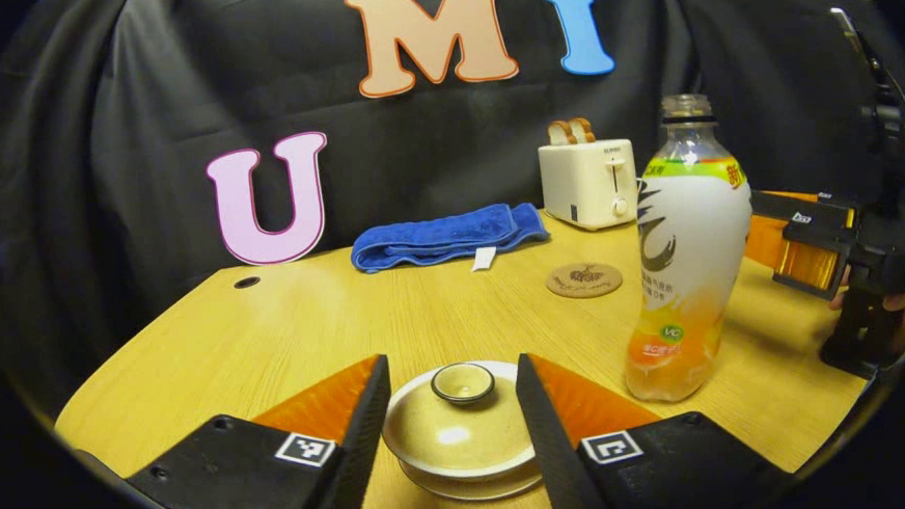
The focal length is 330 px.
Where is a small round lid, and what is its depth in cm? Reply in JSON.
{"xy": [454, 430], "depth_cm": 11.1}
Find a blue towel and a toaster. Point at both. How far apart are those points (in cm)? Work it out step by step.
Blue towel: pixel (421, 243), depth ≈ 54.8 cm
Toaster: pixel (587, 170), depth ≈ 49.2 cm
Offset in the image plane ≈ 29.7 cm
Depth offset = 54.8 - 49.2 = 5.6 cm
Total distance = √(offset in the image plane² + depth offset²) = √(29.7² + 5.6²) = 30.2 cm
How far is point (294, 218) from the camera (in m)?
0.666
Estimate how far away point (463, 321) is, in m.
0.316
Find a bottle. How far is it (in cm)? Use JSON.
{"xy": [693, 191], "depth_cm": 10.4}
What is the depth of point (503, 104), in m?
0.692
